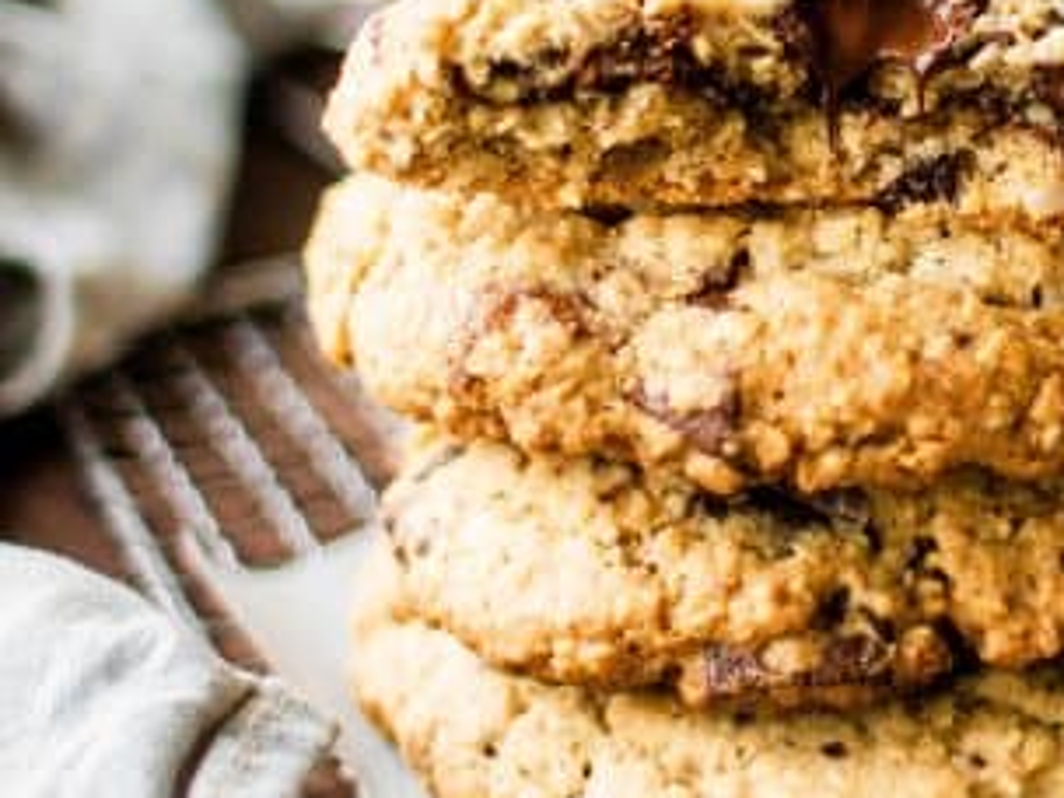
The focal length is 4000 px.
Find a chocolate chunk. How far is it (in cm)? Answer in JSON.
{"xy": [873, 26], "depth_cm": 34.7}
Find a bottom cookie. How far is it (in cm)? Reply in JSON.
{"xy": [915, 771], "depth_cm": 35.8}
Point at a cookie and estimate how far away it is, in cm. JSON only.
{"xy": [810, 334], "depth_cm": 34.3}
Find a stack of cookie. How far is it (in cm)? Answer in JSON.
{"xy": [845, 411], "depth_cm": 34.2}
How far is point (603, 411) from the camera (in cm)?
34.8
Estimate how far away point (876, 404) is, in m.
0.34
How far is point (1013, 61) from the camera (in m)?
0.34
